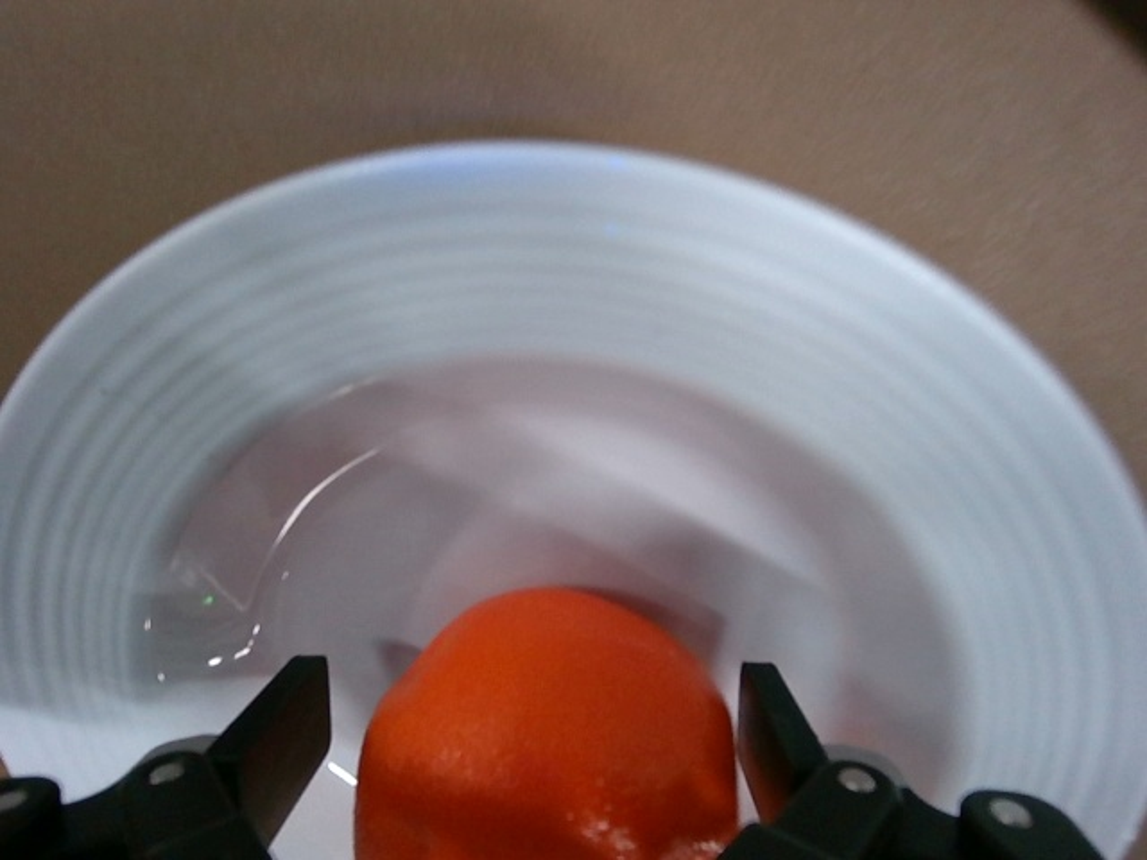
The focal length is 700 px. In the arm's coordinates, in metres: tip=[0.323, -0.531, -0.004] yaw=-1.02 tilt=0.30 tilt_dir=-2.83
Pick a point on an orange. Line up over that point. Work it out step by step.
Orange: at (556, 730)
Where the gripper would land: (535, 700)
Error right in the image ≈ 0.010 m
Error up in the image ≈ 0.029 m, after correcting for the viewing angle (in raw pixels, the point is below the landing spot)
Image right, in the arm's axes = (cos(yaw), sin(yaw)) = (cos(-1.02), sin(-1.02)) = (0.523, -0.852)
Image up, in the arm's axes = (-sin(yaw), cos(yaw)) = (0.852, 0.523)
Move = error right * image right + error up * image up = 0.010 * (0.523, -0.852) + 0.029 * (0.852, 0.523) = (0.030, 0.007) m
New position = tip + move = (0.323, -0.531) + (0.030, 0.007) = (0.353, -0.524) m
Distance to move = sqrt(0.030^2 + 0.007^2) = 0.031 m
Lined up before the move (within 0.02 m)? 0.031 >= 0.02, so no
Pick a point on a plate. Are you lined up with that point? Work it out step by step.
Plate: at (667, 375)
Where the gripper would land: (535, 700)
Error right in the image ≈ 0.028 m
Error up in the image ≈ 0.082 m
Image right, in the arm's axes = (cos(yaw), sin(yaw)) = (cos(-1.02), sin(-1.02)) = (0.523, -0.852)
Image up, in the arm's axes = (-sin(yaw), cos(yaw)) = (0.852, 0.523)
Move = error right * image right + error up * image up = 0.028 * (0.523, -0.852) + 0.082 * (0.852, 0.523) = (0.085, 0.019) m
New position = tip + move = (0.323, -0.531) + (0.085, 0.019) = (0.408, -0.512) m
Distance to move = sqrt(0.085^2 + 0.019^2) = 0.087 m
Lined up (within 0.02 m)? 0.087 >= 0.02, so no
